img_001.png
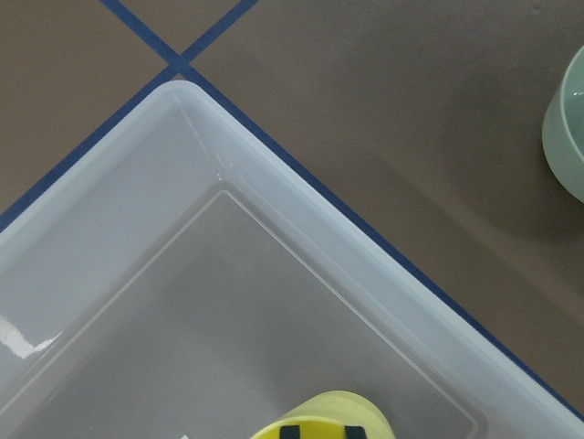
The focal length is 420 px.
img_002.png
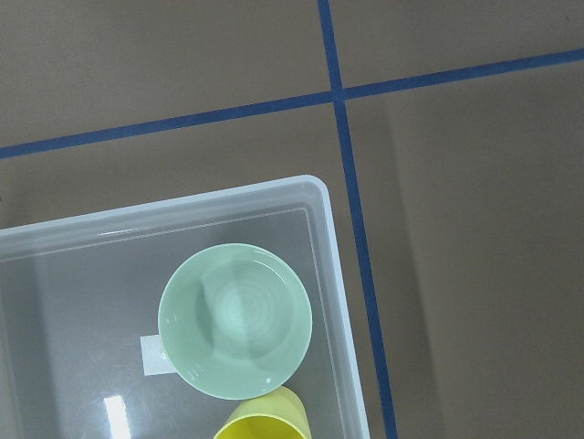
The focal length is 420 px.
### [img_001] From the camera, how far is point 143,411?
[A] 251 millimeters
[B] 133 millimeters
A

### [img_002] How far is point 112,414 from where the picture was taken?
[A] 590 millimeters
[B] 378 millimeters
B

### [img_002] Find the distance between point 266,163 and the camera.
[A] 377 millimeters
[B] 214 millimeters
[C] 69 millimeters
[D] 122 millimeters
A

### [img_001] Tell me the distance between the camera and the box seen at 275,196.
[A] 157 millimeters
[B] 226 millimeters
B

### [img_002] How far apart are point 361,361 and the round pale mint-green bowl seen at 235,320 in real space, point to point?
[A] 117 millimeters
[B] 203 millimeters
A

